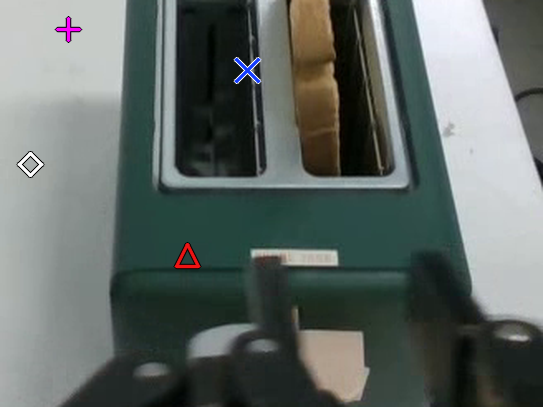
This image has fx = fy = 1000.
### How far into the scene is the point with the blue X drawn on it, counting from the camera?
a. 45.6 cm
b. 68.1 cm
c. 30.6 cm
a

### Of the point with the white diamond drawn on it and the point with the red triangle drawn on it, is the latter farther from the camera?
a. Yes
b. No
b

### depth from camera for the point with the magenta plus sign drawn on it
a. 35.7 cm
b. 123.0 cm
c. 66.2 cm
c

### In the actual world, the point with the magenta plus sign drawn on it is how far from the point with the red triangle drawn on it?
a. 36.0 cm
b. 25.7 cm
a

